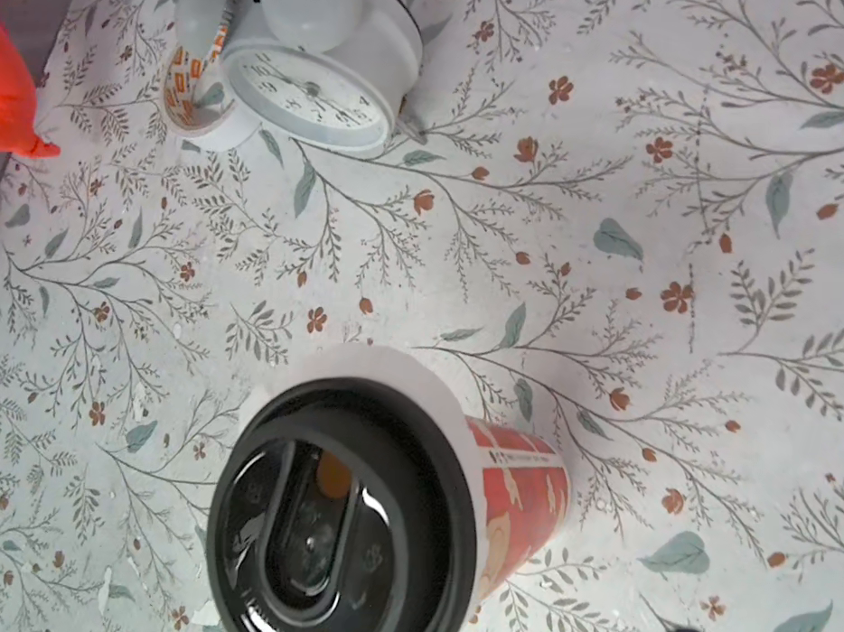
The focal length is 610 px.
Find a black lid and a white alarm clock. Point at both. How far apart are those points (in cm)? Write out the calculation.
Black lid: at (344, 510), depth ~ 17.5 cm
White alarm clock: at (302, 51), depth ~ 31.5 cm
Difference in the image plane ~ 19.1 cm
Depth difference = 31.5 - 17.5 = 14.0 cm
Distance = sqrt(difference in the image plane**2 + depth difference**2) = sqrt(19.1**2 + 14.0**2) = 23.7 cm
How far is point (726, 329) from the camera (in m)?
0.321
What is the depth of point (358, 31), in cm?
32.4
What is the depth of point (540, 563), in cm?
33.6
